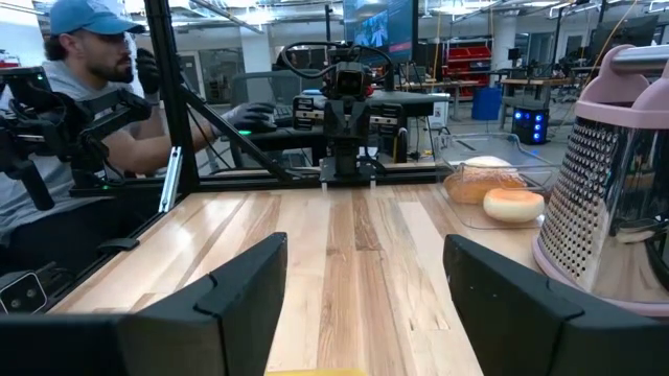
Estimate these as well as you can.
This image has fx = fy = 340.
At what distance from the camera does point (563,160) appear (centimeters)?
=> 41 cm
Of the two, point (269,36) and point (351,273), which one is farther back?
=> point (269,36)
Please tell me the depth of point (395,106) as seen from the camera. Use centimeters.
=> 58 cm
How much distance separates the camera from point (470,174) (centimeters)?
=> 63 cm
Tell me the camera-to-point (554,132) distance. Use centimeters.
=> 478 cm
